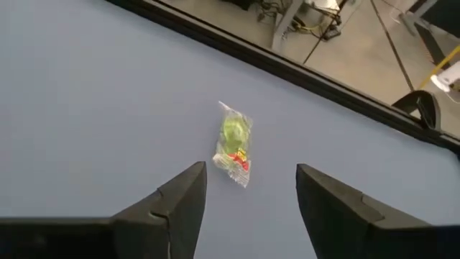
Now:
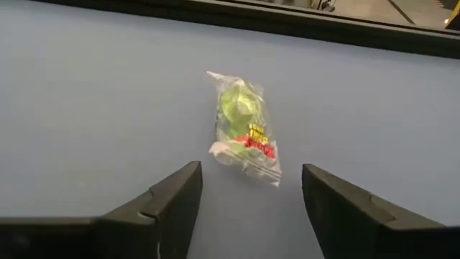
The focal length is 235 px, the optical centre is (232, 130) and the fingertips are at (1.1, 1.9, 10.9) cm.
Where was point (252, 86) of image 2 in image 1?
[246, 120]
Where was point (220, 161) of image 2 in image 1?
[217, 166]
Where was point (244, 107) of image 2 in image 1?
[238, 133]
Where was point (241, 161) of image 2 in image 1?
[229, 169]
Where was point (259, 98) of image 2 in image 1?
[248, 130]
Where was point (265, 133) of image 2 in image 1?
[246, 154]
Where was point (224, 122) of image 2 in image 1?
[223, 140]
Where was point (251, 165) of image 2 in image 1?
[233, 172]
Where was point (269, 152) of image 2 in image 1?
[245, 166]
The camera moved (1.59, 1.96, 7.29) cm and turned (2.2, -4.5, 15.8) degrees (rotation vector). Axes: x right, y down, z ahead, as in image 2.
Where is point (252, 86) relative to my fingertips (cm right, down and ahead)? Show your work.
In image 1: (246, 120)
Lens distortion: small
With the camera's turn undone = (246, 120) rotated by (-2.2, 4.5, -15.8) degrees = (262, 123)
Disparity in y = 123 - 86 = 37 px
Pixels from centre = 123 - 130 = -7 px
Depth = (focal length × move down - pixels from centre × move ahead) / disparity = (235 × 1.96 - (-7) × 7.29) / 37 = (460.6 - (-51.03)) / 37 = 511.63 / 37 = 13.8 cm
Right of the camera = (x - centre x) × depth / focal length = (252 - 232) × 13.8 / 235 = 1.2 cm
Down from the camera = (y - centre y) × depth / focal length = (86 - 130) × 13.8 / 235 = -2.6 cm
Offset = (right, down, depth) - fingertips = (1.2, -2.6, 13.8) - (1.1, 1.9, 10.9) = (0.1, -4.5, 2.9) cm
Is that point where the fingertips would close? no
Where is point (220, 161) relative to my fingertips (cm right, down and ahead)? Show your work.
In image 1: (217, 166)
Lens distortion: small
With the camera's turn undone = (217, 166) rotated by (-2.2, 4.5, -15.8) degrees = (247, 175)
Disparity in x = 247 - 220 = 27 px
Pixels from centre = 247 - 232 = 15 px
Depth = (focal length × move right - pixels from centre × move ahead) / disparity = (235 × 1.59 - 15 × 7.29) / 27 = (373.65 - 109.35) / 27 = 264.3 / 27 = 9.8 cm
Right of the camera = (x - centre x) × depth / focal length = (220 - 232) × 9.8 / 235 = -0.5 cm
Down from the camera = (y - centre y) × depth / focal length = (161 - 130) × 9.8 / 235 = 1.3 cm
Offset = (right, down, depth) - fingertips = (-0.5, 1.3, 9.8) - (1.1, 1.9, 10.9) = (-1.6, -0.6, -1.1) cm
Is that point where the fingertips would close? yes
